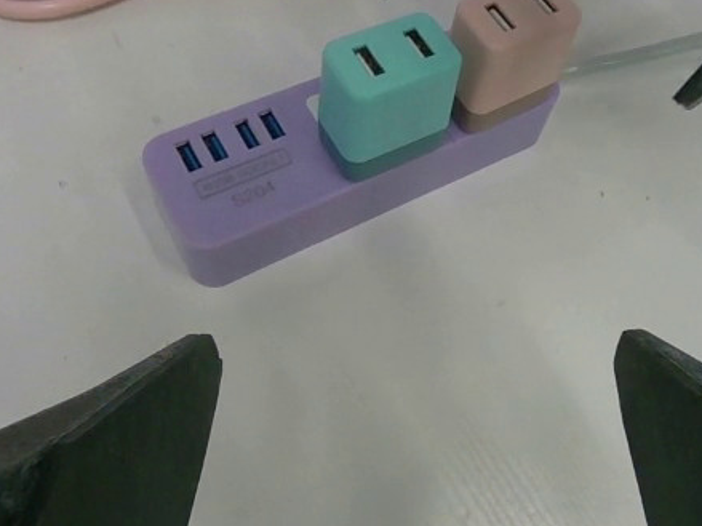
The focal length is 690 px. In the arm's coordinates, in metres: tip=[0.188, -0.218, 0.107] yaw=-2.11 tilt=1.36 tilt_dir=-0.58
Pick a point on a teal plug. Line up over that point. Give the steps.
Teal plug: pixel (394, 63)
Where the gripper would land: (372, 446)
Offset right in the image ≈ -0.004 m
Offset up in the image ≈ 0.098 m
Image right, in the arm's axes = (cos(yaw), sin(yaw)) = (cos(-2.11), sin(-2.11)) = (-0.513, -0.858)
Image up, in the arm's axes = (-sin(yaw), cos(yaw)) = (0.858, -0.513)
Move = offset right · image right + offset up · image up = -0.004 · (-0.513, -0.858) + 0.098 · (0.858, -0.513) = (0.086, -0.047) m
New position = tip + move = (0.188, -0.218) + (0.086, -0.047) = (0.274, -0.265) m
Length of the move = √(0.086² + (-0.047)²) = 0.098 m
Lined up to begin with (within 0.02 m)? 0.098 ≥ 0.02, so no
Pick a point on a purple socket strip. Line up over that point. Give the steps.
Purple socket strip: pixel (263, 202)
Where the gripper would land: (372, 446)
Offset right in the image ≈ -0.042 m
Offset up in the image ≈ 0.073 m
Image right, in the arm's axes = (cos(yaw), sin(yaw)) = (cos(-2.11), sin(-2.11)) = (-0.513, -0.858)
Image up, in the arm's axes = (-sin(yaw), cos(yaw)) = (0.858, -0.513)
Move = offset right · image right + offset up · image up = -0.042 · (-0.513, -0.858) + 0.073 · (0.858, -0.513) = (0.084, -0.001) m
New position = tip + move = (0.188, -0.218) + (0.084, -0.001) = (0.272, -0.219) m
Length of the move = √(0.084² + (-0.001)²) = 0.084 m
Lined up to begin with (within 0.02 m)? 0.084 ≥ 0.02, so no
